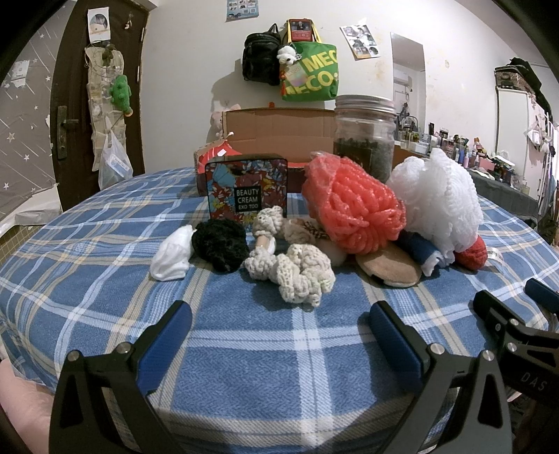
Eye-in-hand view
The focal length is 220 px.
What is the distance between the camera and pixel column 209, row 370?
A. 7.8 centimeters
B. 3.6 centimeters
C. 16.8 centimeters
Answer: A
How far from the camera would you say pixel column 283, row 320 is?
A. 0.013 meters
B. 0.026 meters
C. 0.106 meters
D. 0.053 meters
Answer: C
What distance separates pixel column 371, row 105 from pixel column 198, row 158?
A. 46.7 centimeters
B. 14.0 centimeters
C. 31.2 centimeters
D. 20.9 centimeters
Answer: D
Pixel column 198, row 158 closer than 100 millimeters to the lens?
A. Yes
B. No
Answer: B
